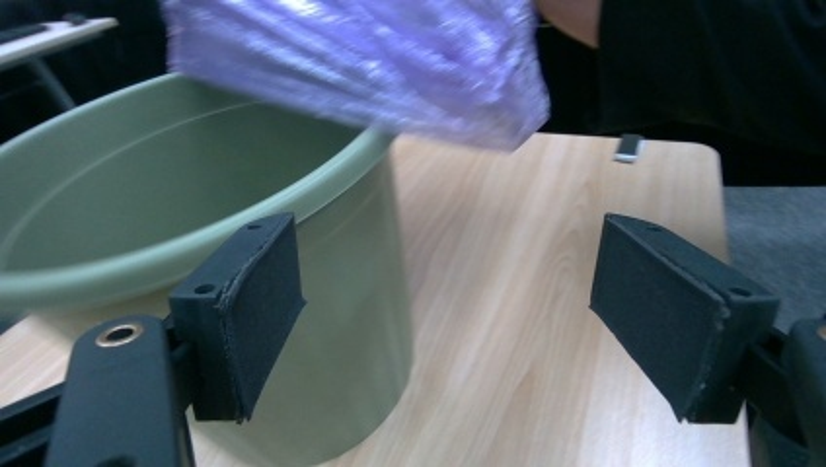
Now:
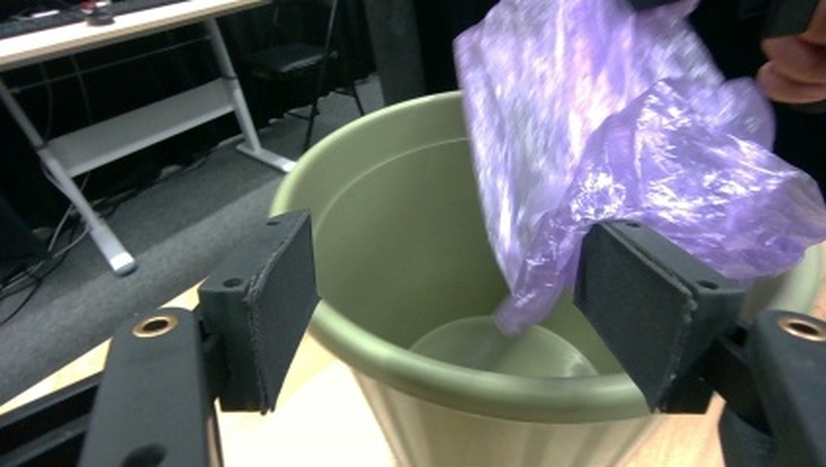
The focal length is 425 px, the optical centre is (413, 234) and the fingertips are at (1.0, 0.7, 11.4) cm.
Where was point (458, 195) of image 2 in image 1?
[228, 168]
